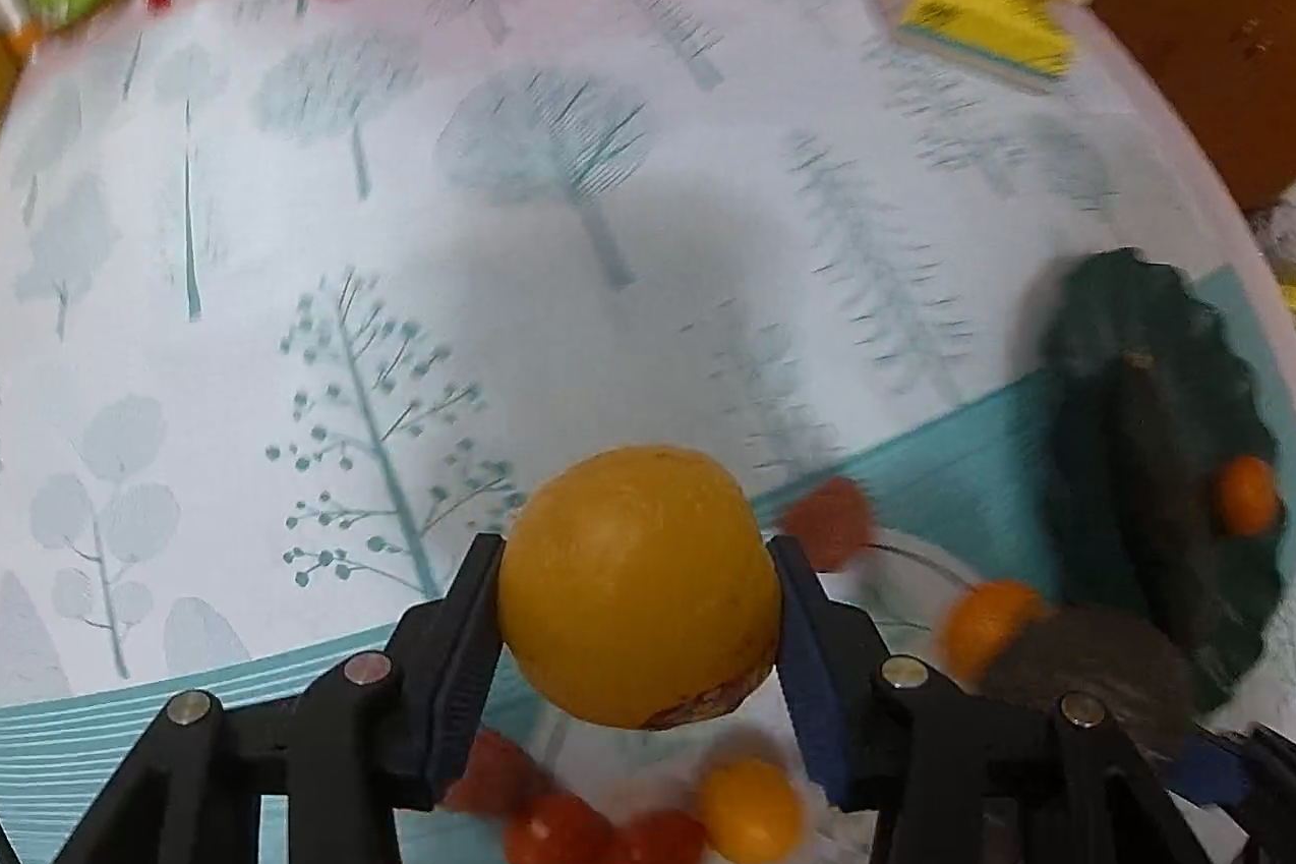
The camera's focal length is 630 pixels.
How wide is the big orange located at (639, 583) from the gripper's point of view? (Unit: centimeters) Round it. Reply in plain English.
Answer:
A gripper closing on the big orange located at (639, 583) needs an opening of about 5 centimeters.
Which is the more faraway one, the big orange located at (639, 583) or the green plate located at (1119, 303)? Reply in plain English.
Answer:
Of the big orange located at (639, 583) and the green plate located at (1119, 303), the more remote from the camera is the green plate.
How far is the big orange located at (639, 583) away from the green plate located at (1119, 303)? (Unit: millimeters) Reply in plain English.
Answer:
The segment joining the big orange located at (639, 583) and the green plate located at (1119, 303) has a length of 301 millimeters.
